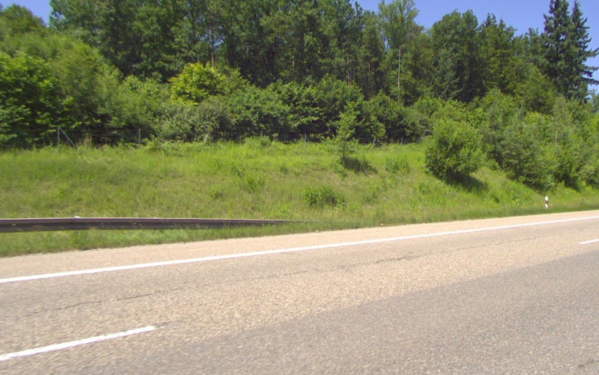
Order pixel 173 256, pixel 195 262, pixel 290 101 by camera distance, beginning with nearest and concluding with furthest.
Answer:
pixel 195 262 < pixel 173 256 < pixel 290 101

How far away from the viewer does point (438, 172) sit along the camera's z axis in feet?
100

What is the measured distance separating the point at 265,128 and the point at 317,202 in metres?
12.1

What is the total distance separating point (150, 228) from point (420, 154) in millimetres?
24113

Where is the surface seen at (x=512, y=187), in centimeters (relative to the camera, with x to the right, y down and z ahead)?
(1568, -5, 3310)

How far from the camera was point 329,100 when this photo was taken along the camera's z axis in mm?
35513

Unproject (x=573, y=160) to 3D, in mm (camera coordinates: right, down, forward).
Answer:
(24650, -2367, 40193)

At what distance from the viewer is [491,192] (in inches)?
1198

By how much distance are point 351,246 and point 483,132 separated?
30.1m

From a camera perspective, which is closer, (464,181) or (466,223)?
(466,223)

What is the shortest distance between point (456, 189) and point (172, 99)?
20081mm

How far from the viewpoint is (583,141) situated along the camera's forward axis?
147 ft

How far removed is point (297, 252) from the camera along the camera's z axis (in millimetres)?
10330

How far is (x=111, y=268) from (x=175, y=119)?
67.5ft

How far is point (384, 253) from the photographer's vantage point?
10120mm

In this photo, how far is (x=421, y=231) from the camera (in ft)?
48.9

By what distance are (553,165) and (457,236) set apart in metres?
29.6

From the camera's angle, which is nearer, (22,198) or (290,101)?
(22,198)

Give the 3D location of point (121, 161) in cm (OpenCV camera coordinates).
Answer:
(-721, -102, 1896)

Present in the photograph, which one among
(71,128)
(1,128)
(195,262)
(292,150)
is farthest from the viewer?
(292,150)

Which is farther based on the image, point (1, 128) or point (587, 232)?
point (1, 128)

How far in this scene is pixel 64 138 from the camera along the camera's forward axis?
77.3 ft

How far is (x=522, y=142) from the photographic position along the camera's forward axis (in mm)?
35927
